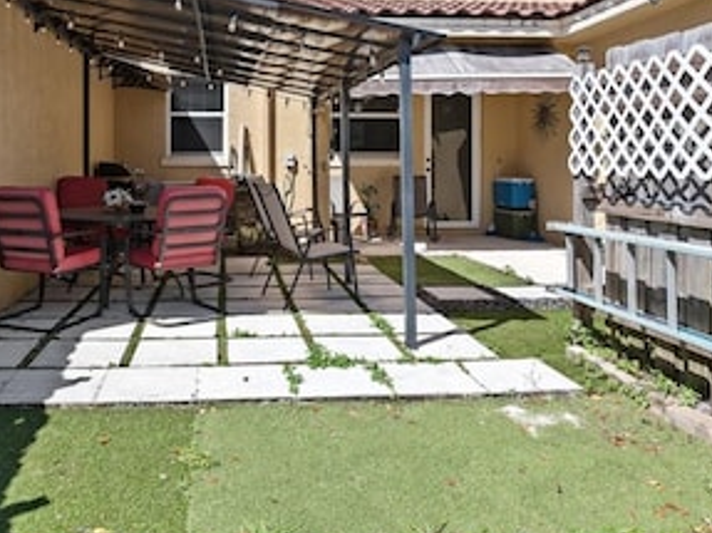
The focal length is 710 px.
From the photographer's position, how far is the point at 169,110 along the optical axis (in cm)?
1461

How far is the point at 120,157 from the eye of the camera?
564 inches

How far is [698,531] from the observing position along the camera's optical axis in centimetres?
394

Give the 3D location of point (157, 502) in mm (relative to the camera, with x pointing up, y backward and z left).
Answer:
(-1262, -3907, 1093)

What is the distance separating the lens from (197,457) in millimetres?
4474

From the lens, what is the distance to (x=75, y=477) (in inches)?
162

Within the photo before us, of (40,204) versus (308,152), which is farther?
(308,152)

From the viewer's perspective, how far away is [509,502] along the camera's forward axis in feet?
13.6

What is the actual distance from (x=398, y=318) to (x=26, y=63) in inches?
223

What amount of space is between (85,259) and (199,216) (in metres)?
1.34

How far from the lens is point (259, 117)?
14548 mm

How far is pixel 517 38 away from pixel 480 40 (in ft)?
2.21

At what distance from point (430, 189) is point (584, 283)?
27.9ft

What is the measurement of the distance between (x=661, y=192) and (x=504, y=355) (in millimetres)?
2016

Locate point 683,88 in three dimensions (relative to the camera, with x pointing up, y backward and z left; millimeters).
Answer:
(1345, -5435, -2382)

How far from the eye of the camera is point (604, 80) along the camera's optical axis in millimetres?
6538

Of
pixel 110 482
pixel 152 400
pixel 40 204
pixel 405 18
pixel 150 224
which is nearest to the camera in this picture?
pixel 110 482

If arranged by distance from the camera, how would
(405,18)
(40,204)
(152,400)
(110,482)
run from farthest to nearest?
(405,18) > (40,204) > (152,400) > (110,482)

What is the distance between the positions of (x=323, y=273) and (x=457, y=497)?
694 cm

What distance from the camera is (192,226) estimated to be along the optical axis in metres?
7.59

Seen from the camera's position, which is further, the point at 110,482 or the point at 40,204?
the point at 40,204

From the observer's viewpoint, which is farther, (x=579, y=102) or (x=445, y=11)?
(x=445, y=11)

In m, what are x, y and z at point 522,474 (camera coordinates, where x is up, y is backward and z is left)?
(-1.19, -4.49, -0.94)
